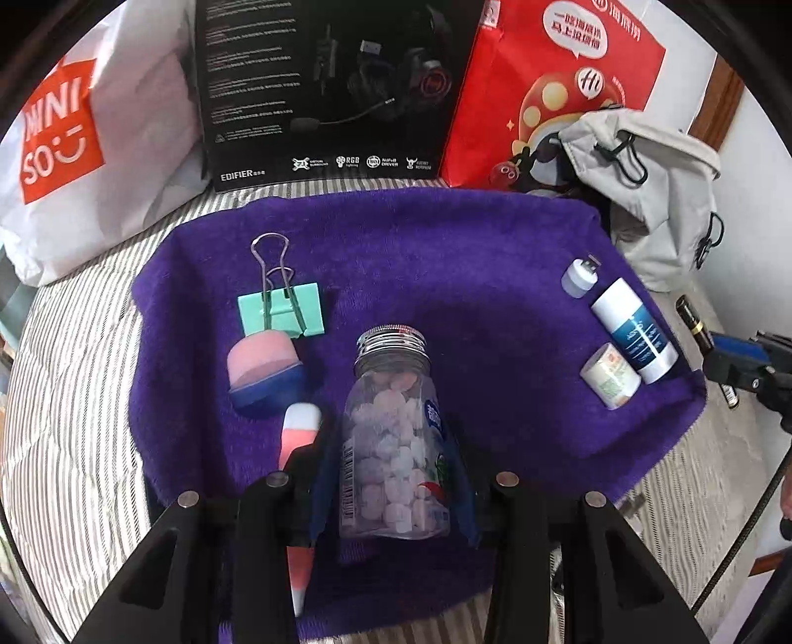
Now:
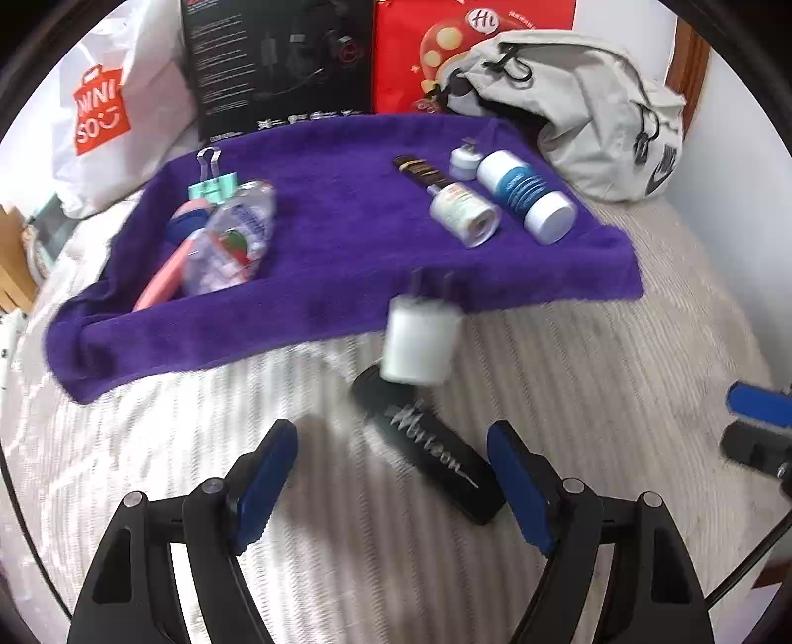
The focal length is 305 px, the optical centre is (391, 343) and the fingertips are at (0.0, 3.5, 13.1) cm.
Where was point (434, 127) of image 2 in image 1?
[534, 212]
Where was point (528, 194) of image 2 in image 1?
[650, 347]
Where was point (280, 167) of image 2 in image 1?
[359, 258]
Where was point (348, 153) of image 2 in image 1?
[446, 244]
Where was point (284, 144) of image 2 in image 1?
[363, 221]
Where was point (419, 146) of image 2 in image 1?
[517, 236]
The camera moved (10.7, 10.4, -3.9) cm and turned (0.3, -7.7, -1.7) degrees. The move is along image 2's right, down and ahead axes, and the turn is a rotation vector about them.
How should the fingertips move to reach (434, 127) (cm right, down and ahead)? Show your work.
In image 1: (534, 212)
Lens distortion: too large to triangulate
Estimated depth ≈ 23.5 cm
Right of the camera ≈ 4.2 cm
Down from the camera ≈ -20.6 cm
From the fingertips = (right, down, depth) - fingertips = (4.2, -20.6, 23.5) - (0.0, 3.5, 13.1) = (4.2, -24.1, 10.4) cm
Between the fingers? no
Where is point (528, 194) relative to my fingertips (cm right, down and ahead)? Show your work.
In image 1: (650, 347)
Lens distortion: too large to triangulate
Estimated depth ≈ 16.8 cm
Right of the camera ≈ 9.0 cm
Down from the camera ≈ -9.8 cm
From the fingertips = (right, down, depth) - fingertips = (9.0, -9.8, 16.8) - (0.0, 3.5, 13.1) = (9.0, -13.3, 3.7) cm
Between the fingers? no
